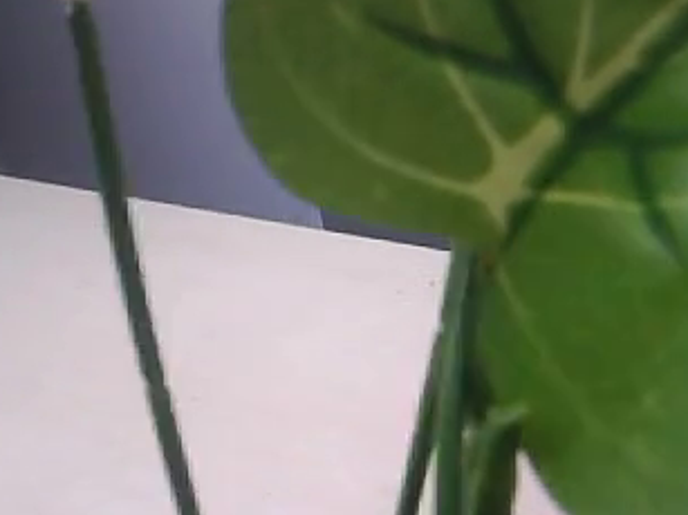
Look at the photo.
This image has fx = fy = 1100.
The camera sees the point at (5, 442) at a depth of 0.51m.
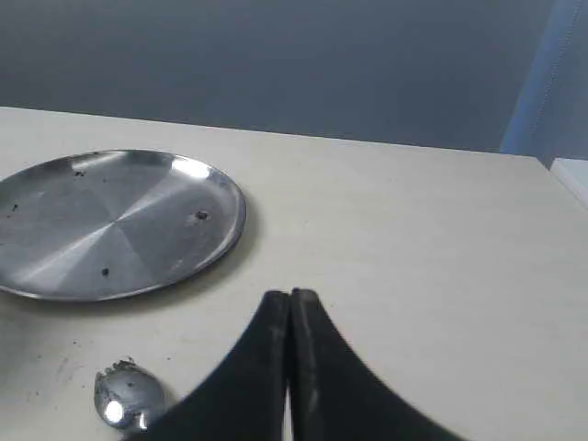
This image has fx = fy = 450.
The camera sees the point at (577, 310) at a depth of 0.39m.
